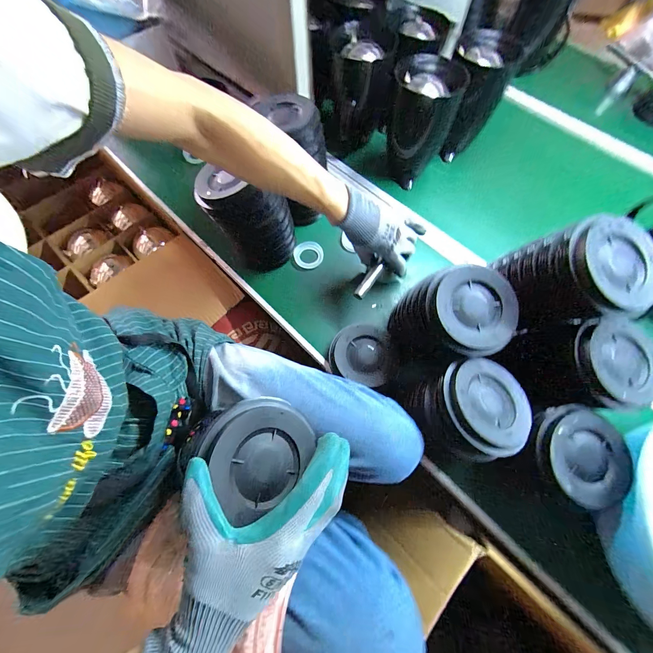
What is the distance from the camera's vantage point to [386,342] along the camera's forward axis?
1.597ft

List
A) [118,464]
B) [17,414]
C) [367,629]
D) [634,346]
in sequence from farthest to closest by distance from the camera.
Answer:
1. [634,346]
2. [118,464]
3. [367,629]
4. [17,414]

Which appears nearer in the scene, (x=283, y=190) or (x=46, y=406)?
(x=46, y=406)

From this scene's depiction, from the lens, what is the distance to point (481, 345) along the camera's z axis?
0.358 m

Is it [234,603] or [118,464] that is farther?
[118,464]

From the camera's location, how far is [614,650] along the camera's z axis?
0.361m

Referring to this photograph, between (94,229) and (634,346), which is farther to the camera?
(94,229)

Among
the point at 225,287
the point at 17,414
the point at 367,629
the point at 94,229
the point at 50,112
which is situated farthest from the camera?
the point at 94,229

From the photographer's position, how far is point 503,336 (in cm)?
36.0

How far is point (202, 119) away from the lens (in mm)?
277

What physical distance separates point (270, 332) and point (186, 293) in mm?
213

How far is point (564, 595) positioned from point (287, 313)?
0.576 metres

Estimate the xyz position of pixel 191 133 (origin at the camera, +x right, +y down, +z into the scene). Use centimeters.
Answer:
(-13.6, -19.5, 29.0)

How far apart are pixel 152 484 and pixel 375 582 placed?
284 millimetres

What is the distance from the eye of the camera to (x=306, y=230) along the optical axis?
2.005 feet

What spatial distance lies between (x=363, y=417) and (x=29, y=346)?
30.9 centimetres

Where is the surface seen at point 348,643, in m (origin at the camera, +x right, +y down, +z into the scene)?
(0.019, 0.277, 0.251)

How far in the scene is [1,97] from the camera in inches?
6.35

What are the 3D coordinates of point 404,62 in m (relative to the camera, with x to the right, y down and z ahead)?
(0.148, -0.505, 0.549)

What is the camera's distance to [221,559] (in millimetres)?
213

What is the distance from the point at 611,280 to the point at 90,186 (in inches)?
41.19

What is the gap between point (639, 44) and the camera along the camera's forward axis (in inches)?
46.26

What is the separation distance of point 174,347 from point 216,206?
0.726ft
